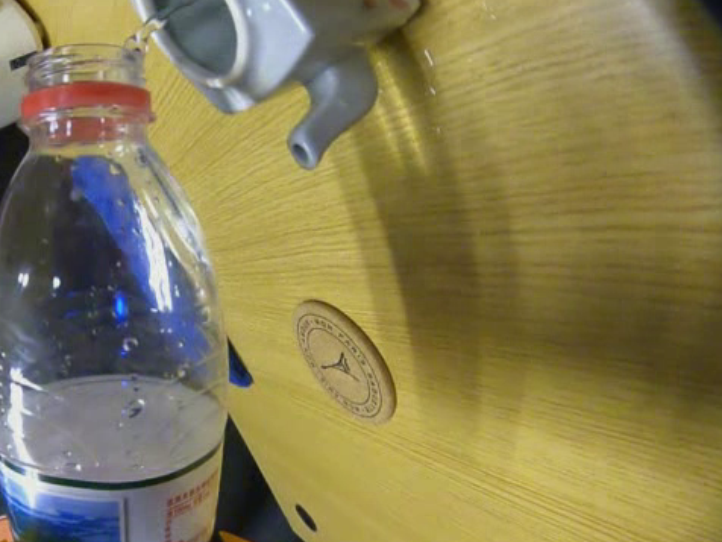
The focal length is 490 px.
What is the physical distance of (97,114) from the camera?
0.085 metres

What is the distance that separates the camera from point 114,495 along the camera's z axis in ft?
0.247

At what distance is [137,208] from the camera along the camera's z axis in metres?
0.087

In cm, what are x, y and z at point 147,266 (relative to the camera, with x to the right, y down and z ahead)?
(-4.0, -0.1, 8.6)

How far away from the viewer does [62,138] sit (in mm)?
82

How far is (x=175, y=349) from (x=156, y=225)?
29mm

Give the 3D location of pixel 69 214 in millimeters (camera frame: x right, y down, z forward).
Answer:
(-53, -14, 78)

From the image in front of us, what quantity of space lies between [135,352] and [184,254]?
0.026m

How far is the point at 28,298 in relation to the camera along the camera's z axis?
7.3cm

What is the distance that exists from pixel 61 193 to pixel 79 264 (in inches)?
0.68

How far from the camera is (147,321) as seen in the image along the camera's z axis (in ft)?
0.273

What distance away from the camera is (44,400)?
0.236 ft

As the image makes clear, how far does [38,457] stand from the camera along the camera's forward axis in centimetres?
7.0

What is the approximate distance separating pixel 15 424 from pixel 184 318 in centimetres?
4.2

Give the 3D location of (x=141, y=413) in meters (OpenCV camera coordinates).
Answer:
(-0.040, 0.031, 0.080)

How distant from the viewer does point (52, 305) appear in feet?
0.242
